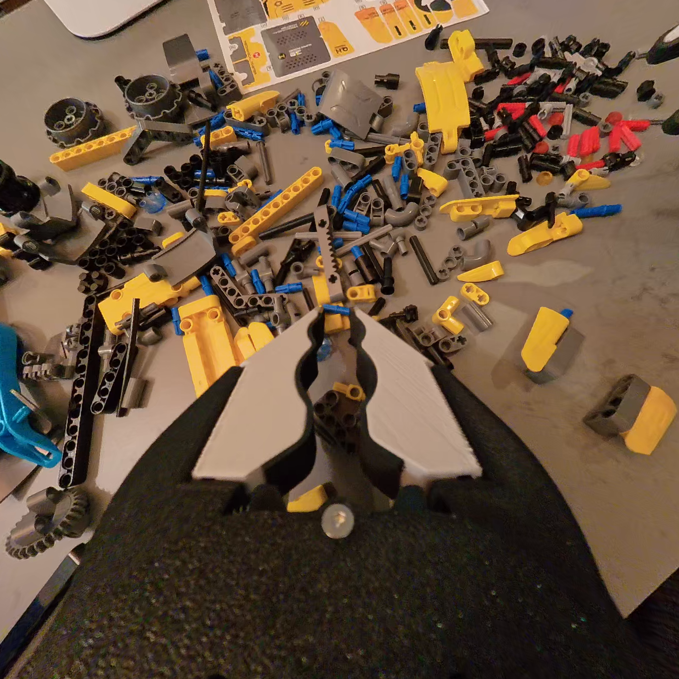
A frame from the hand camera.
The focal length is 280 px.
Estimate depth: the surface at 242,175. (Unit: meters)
Estimated at 0.181 meters.
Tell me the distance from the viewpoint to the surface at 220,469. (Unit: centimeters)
6.4 centimeters, roughly.
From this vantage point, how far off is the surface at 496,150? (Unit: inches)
It's roughly 6.8 inches from the lens.
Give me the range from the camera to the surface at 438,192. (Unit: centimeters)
Somewhere near 16.8 centimeters.
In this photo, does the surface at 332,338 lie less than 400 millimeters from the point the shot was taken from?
Yes.
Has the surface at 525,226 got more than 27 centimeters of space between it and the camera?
No.
